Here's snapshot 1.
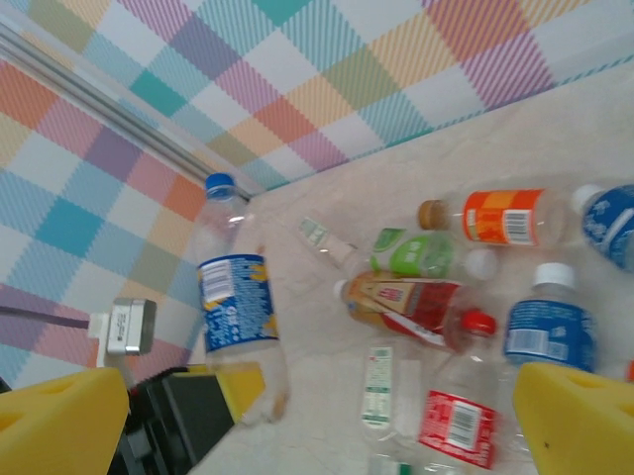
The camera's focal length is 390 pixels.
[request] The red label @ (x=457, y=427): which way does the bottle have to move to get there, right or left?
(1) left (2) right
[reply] 2
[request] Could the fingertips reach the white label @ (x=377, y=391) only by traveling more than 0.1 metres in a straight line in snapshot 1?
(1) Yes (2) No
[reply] 1
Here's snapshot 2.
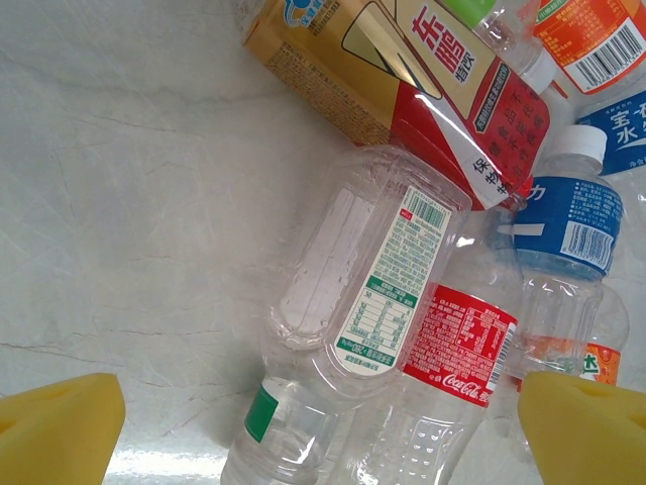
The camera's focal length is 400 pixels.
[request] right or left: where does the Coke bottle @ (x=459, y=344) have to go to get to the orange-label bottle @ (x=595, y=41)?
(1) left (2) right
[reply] 2
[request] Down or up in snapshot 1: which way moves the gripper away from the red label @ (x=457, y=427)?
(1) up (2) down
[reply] 1
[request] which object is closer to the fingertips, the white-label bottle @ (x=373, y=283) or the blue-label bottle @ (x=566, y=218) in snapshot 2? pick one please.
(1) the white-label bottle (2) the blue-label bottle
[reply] 1
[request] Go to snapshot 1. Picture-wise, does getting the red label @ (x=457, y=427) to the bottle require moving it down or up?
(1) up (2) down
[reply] 1
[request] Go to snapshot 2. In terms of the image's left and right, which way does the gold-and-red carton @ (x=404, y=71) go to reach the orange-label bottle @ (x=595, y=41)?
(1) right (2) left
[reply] 1
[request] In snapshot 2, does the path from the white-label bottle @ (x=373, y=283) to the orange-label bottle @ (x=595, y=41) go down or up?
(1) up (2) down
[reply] 1
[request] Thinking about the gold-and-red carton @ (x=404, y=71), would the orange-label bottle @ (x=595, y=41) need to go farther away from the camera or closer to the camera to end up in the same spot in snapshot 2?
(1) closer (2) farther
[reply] 1
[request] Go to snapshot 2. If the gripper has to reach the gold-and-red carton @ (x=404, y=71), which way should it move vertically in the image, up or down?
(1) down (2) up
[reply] 2
